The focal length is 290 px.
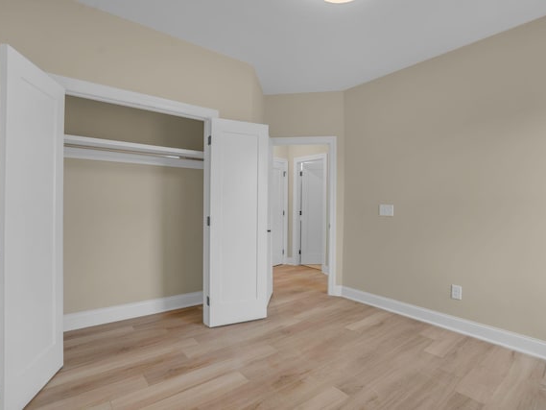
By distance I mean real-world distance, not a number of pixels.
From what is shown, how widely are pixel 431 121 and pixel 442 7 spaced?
1.10m

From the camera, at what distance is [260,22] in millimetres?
2478

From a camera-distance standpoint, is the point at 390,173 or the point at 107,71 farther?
the point at 390,173

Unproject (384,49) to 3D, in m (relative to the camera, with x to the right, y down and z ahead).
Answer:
(1.11, -1.55, 2.88)

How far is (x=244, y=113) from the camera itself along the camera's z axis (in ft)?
10.6

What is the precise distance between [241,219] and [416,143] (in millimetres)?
2078

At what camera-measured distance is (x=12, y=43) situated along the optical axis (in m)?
2.06

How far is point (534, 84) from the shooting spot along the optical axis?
7.77 feet

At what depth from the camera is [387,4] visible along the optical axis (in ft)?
7.26

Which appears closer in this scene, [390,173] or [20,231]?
[20,231]

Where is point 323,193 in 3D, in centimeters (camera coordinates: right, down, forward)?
(101, -23, 573)

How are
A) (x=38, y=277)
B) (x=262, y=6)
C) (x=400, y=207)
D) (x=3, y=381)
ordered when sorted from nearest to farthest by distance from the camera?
1. (x=3, y=381)
2. (x=38, y=277)
3. (x=262, y=6)
4. (x=400, y=207)

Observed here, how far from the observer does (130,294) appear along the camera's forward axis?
310 cm

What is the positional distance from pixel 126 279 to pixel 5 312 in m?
1.54

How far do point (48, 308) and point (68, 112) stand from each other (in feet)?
6.10

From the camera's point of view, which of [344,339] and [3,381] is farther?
[344,339]

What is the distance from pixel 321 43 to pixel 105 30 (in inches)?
74.4

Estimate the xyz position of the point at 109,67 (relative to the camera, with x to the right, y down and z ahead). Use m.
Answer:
(-1.34, -1.13, 2.42)

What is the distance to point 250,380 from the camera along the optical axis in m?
2.00

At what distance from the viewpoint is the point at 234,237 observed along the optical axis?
2.95 metres

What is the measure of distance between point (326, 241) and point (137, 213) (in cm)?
320

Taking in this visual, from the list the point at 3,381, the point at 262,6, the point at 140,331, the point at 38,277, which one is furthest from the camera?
the point at 140,331

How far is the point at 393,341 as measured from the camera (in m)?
2.60
